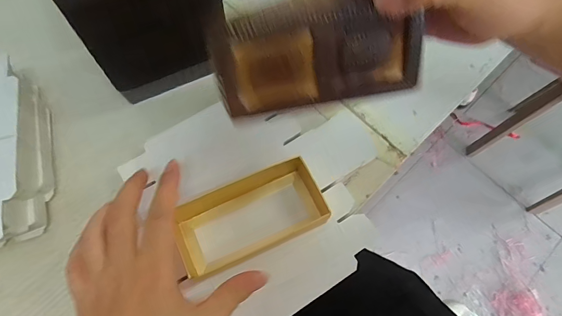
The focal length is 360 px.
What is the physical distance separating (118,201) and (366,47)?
0.181 m

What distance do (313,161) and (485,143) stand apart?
0.910m

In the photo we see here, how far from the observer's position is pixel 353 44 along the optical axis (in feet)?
0.637

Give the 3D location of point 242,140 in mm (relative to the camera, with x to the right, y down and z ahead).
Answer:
(-36, -16, 330)

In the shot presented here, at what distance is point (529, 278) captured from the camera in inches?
38.74

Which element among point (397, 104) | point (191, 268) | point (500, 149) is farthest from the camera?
point (500, 149)

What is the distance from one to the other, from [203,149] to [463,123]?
1.096 metres

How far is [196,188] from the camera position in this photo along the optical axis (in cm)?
31.7

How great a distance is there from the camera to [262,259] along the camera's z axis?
29.3cm

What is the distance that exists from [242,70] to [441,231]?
1008mm

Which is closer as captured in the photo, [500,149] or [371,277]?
[371,277]

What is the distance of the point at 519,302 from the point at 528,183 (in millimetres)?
412

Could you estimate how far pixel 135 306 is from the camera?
0.197m

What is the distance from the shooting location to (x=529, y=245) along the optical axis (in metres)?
1.017

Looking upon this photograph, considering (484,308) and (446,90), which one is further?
(484,308)

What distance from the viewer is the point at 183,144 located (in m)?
0.323

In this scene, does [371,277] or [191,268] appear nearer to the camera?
[191,268]

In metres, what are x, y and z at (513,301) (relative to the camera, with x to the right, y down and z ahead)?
(0.632, 0.391, 0.953)

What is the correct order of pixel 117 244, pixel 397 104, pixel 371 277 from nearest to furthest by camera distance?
pixel 117 244
pixel 397 104
pixel 371 277

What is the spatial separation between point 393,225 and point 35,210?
3.034ft

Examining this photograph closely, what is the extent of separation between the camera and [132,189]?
0.800 feet

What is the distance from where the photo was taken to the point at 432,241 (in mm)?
1021

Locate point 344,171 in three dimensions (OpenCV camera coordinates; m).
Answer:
(0.057, 0.012, 0.324)
